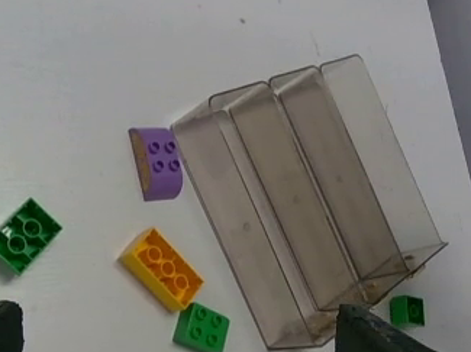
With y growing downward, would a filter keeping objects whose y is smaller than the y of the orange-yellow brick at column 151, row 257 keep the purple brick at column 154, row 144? yes
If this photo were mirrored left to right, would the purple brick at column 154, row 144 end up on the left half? no
